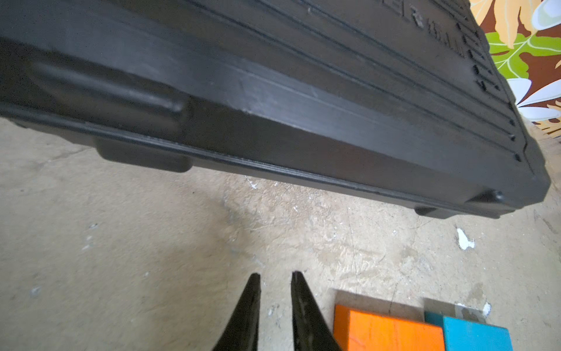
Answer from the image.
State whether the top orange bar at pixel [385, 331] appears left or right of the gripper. right
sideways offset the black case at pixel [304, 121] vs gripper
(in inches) 0.4 inches to the right
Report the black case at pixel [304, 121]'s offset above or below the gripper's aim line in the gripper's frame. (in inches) 2.7 inches up
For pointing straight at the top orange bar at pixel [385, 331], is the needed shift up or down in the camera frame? down
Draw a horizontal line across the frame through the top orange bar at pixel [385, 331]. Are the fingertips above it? yes
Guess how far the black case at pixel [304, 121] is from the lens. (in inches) 3.1 inches
